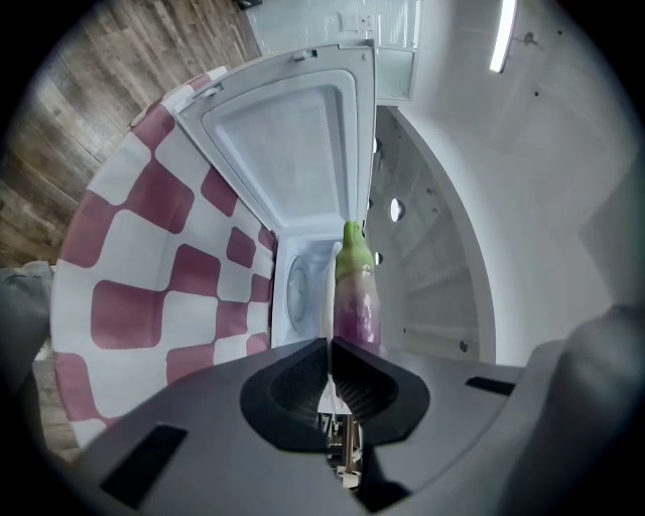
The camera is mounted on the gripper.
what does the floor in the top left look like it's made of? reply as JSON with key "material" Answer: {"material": "wood or wood-look planks"}
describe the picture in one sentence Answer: A wide-angle gripper view shows a purple and green eggplant-like item between the black fingers, next to an open white appliance with a checkered cloth to the left.
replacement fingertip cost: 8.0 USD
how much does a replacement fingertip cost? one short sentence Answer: A replacement fingertip costs 8.0 USD.
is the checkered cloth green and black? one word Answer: No
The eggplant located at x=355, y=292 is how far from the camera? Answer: 0.4ft or so.
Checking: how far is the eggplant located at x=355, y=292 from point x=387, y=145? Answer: Close to 22.6ft.
